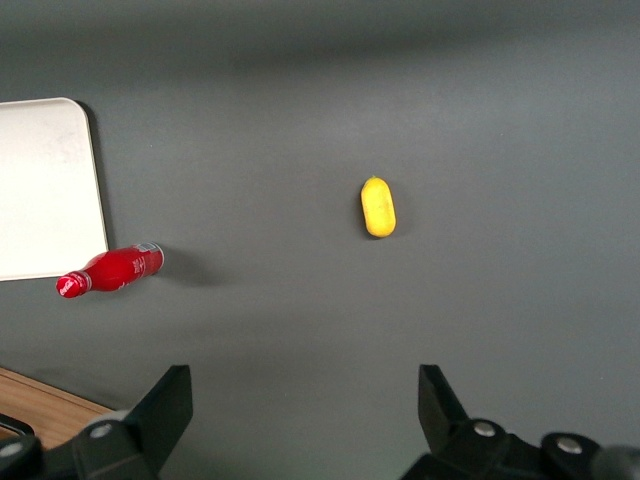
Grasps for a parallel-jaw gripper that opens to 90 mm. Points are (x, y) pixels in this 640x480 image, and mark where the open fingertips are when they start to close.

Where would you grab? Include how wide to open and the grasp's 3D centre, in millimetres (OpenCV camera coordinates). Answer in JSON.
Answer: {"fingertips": [[355, 211], [396, 202]], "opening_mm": 63, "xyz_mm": [78, -51, 583]}

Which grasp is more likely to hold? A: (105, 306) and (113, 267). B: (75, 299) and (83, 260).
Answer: B

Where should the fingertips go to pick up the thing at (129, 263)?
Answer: [[63, 271], [99, 295]]

